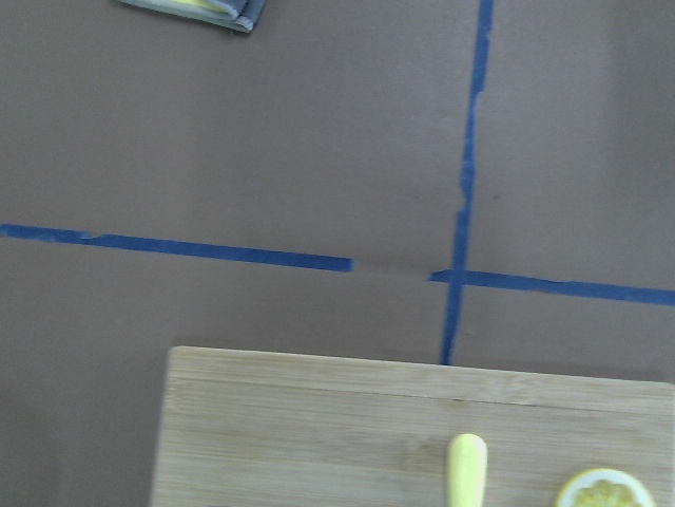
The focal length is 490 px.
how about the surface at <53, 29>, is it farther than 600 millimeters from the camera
No
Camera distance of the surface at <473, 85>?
About 349 millimeters
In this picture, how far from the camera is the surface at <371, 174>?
About 348 millimeters
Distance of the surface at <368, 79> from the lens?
About 355 millimeters
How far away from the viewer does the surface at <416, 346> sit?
About 334 millimeters
